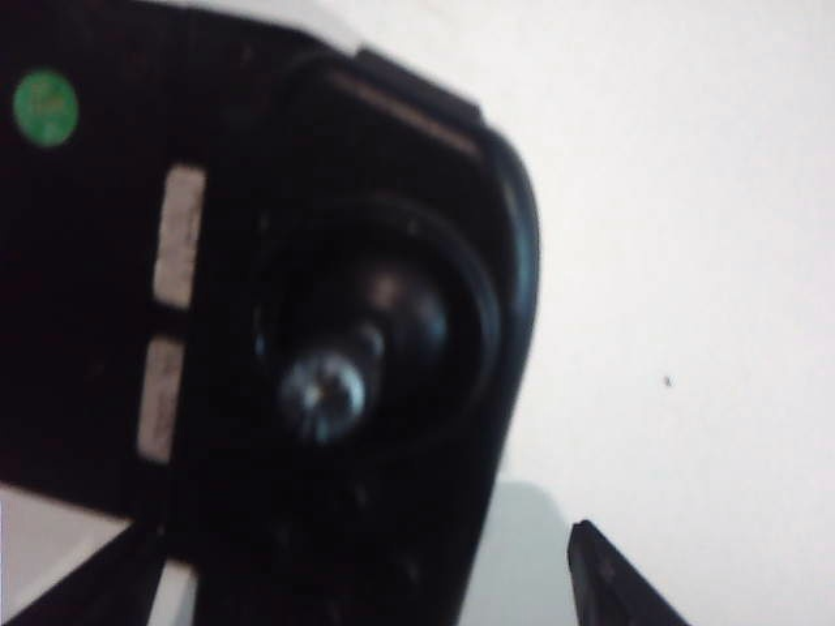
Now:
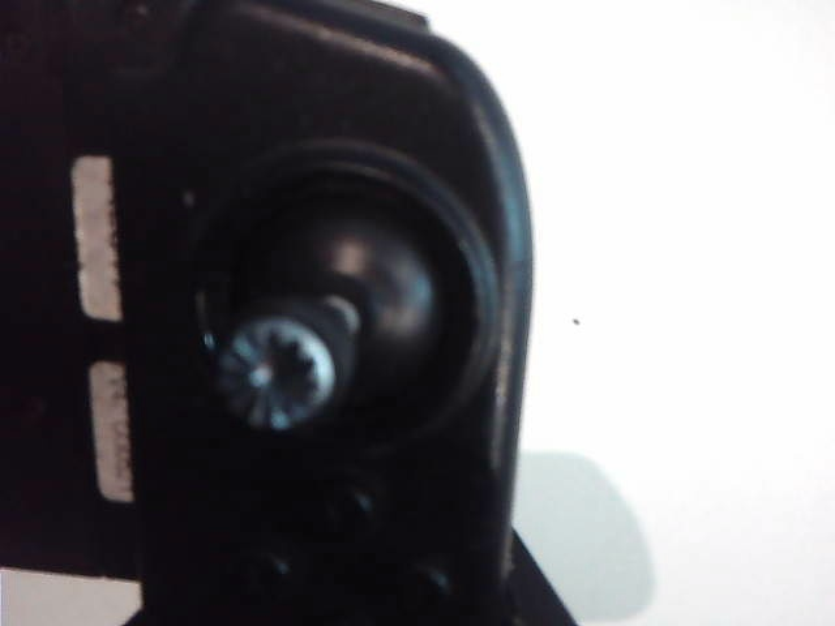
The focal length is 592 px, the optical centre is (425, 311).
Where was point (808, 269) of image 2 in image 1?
out of view
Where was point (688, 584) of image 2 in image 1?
out of view
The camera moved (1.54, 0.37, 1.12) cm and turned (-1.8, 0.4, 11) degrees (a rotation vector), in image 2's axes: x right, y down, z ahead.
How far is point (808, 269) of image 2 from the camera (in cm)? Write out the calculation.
In image 1: out of view, so can't triangulate
Estimated depth ≈ 9.7 cm
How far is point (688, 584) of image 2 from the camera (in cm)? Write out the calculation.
In image 1: out of view, so can't triangulate
Estimated depth ≈ 11.8 cm
